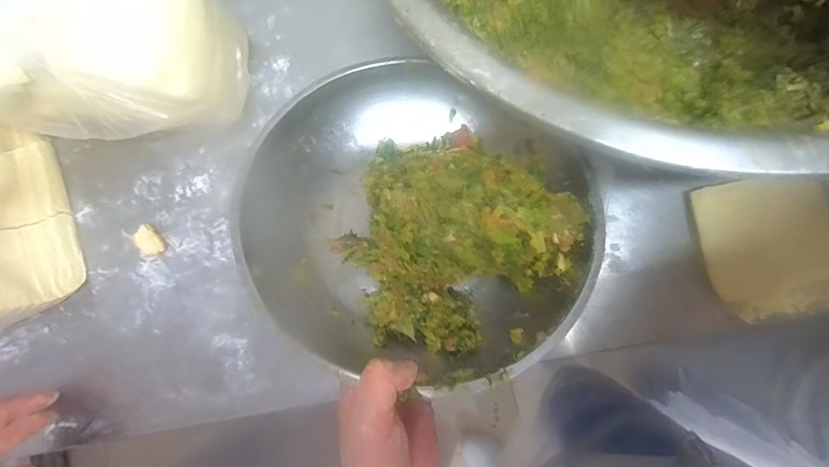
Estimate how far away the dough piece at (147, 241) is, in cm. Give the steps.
Edge pixels: (140, 225), (161, 253)
Actual size ≈ 3.8 cm
Size in pixels = sqrt((161 - 140)^2 + (253 - 225)^2) = 35 px
Focal length ≈ 440 px
Distance from the camera = focal length * actual size / size in pixels = 440 * 3.8 / 35 = 47.8 cm
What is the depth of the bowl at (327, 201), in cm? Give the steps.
Edge pixels: (230, 227), (605, 227)
Actual size ≈ 26.8 cm
Size in pixels = 605 - 230 = 375 px
Distance from the camera = focal length * actual size / size in pixels = 440 * 26.8 / 375 = 31.4 cm
